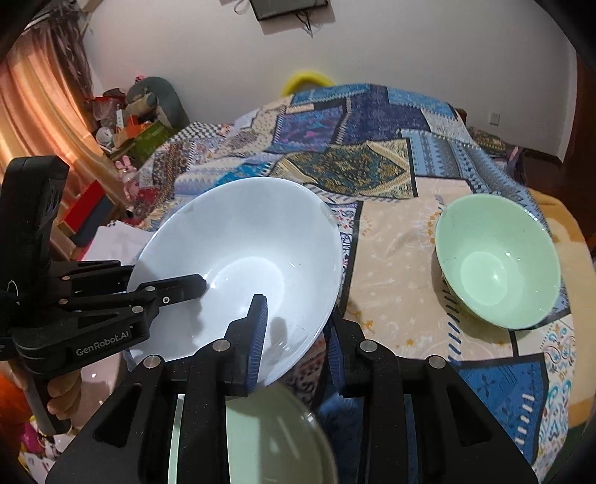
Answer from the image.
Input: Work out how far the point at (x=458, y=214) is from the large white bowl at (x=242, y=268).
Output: 20.7 centimetres
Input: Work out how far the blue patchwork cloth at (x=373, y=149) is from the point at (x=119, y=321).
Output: 44.0 centimetres
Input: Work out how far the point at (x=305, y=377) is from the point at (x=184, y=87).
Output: 177.8 centimetres
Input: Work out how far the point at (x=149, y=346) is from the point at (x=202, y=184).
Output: 48.4 centimetres
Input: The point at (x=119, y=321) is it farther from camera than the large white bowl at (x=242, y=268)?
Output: no
